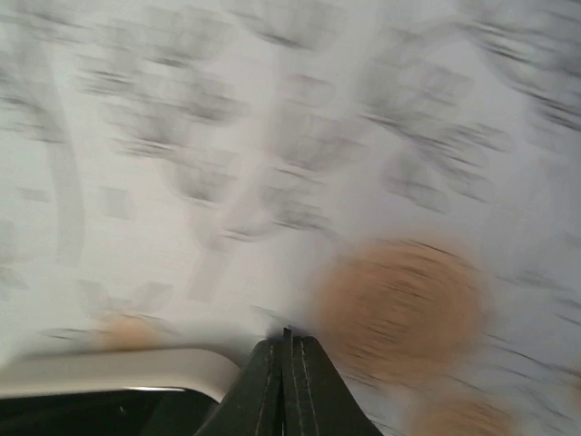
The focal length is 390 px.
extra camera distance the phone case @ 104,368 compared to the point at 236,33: 23 millimeters
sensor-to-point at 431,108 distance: 73 millimeters
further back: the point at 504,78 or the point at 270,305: The point at 270,305
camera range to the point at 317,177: 79 millimeters
